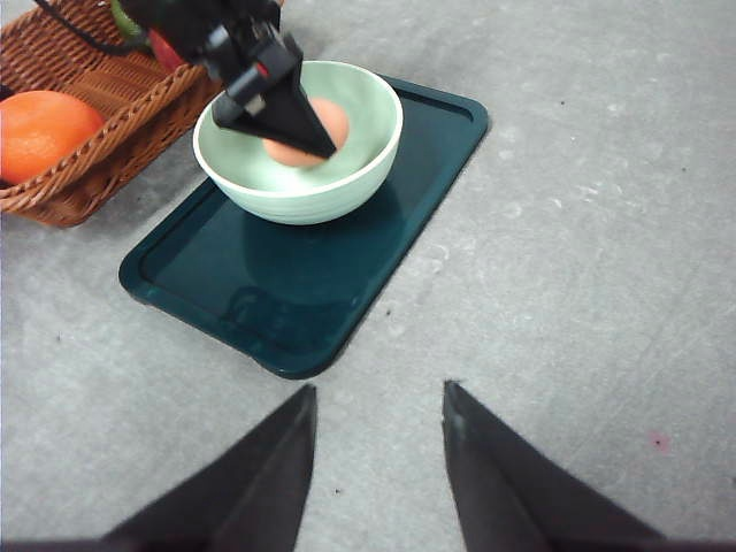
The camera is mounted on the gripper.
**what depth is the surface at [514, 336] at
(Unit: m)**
Approximately 0.306 metres

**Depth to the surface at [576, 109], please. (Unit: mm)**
Approximately 420 millimetres

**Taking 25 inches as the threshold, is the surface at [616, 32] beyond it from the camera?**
No

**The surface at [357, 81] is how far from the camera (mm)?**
Approximately 366 millimetres

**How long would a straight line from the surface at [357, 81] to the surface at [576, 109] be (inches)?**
Approximately 7.2 inches

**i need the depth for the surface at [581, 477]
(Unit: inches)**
Approximately 10.2 inches

